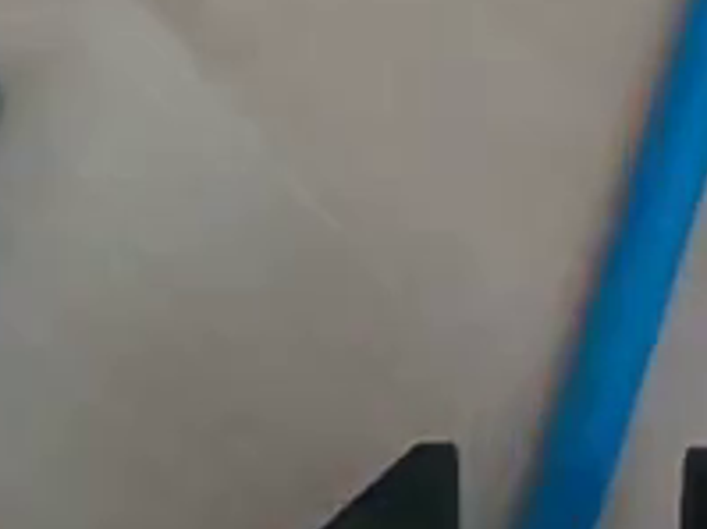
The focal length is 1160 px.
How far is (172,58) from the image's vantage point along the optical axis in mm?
124

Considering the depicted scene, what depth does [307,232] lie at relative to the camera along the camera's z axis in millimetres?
124

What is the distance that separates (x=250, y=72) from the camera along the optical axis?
0.409ft

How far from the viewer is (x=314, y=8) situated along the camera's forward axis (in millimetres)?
126

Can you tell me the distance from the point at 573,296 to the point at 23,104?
0.201 ft

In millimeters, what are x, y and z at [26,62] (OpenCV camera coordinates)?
(-33, -21, 123)

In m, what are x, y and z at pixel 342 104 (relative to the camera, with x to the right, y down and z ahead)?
(-0.001, -0.017, 0.125)

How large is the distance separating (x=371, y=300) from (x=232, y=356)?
1.6 cm

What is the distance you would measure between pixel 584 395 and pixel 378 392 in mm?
22

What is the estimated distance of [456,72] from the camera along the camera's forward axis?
4.96 inches

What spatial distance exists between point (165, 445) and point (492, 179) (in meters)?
0.04

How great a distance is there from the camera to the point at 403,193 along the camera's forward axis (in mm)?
125

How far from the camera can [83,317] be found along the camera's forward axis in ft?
0.40

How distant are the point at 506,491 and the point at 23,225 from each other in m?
0.06

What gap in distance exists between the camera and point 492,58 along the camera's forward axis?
0.415 feet

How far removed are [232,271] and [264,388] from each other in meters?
0.01

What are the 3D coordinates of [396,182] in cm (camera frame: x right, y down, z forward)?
(0.5, -0.9, 12.5)

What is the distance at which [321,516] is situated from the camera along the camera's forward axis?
0.12 metres
